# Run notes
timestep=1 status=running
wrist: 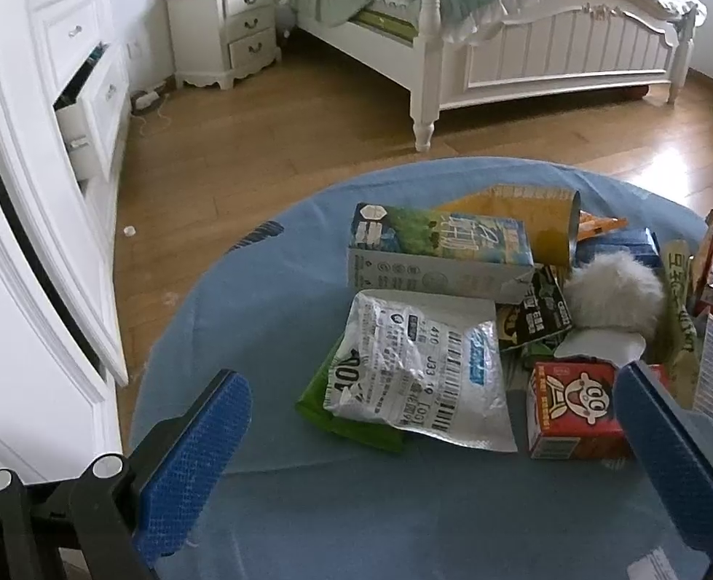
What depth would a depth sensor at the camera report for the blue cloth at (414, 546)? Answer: About 8.0 inches from the camera.
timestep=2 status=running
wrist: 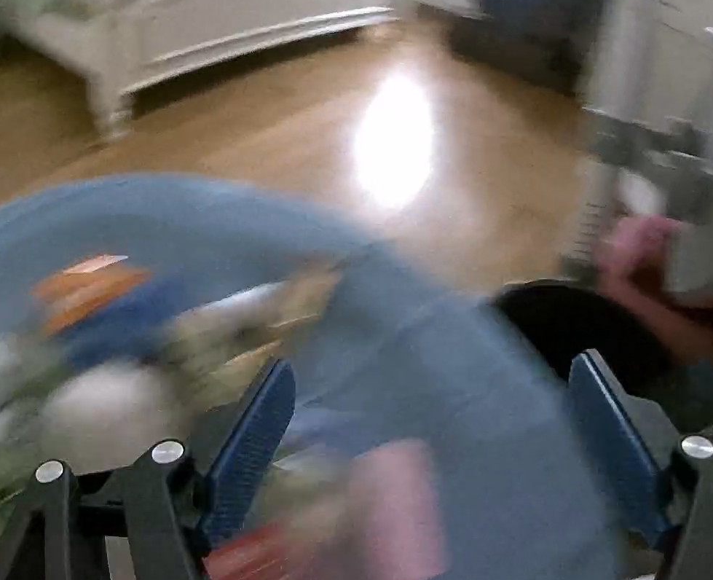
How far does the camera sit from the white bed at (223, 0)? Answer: Close to 54.5 inches.
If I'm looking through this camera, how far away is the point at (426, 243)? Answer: 49.5 inches from the camera.
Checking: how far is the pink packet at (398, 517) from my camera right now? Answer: Roughly 7.7 inches from the viewpoint.
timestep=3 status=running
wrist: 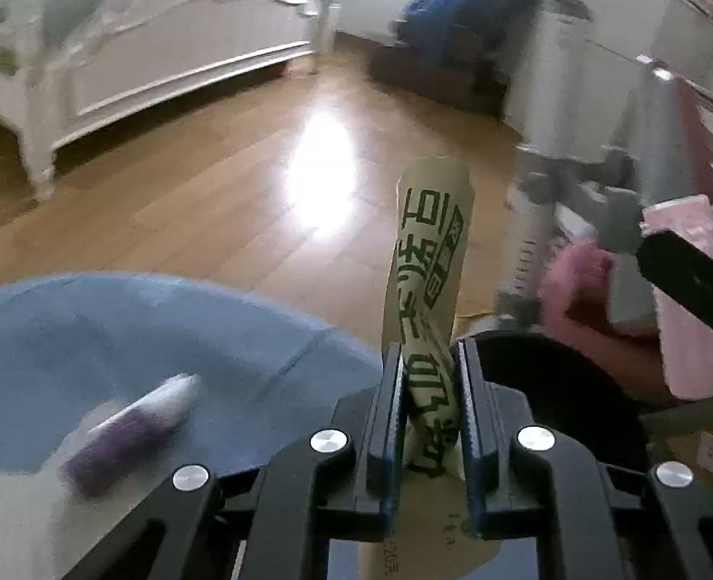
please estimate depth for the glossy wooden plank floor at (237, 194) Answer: About 58.7 inches from the camera.
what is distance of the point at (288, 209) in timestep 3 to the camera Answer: The depth is 58.3 inches.
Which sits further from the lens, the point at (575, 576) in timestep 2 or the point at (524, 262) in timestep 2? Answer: I'd go with the point at (524, 262) in timestep 2.
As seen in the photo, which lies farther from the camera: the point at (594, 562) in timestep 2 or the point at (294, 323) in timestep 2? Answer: The point at (294, 323) in timestep 2 is the farther one.
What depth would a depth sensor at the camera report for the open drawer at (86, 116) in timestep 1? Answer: 35.8 inches.
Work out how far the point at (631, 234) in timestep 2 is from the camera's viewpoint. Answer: Roughly 27.8 inches from the viewpoint.
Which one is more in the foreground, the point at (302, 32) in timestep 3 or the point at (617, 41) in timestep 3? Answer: Should be the point at (617, 41) in timestep 3.
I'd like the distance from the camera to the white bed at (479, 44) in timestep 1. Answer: I'd estimate 57.0 inches.
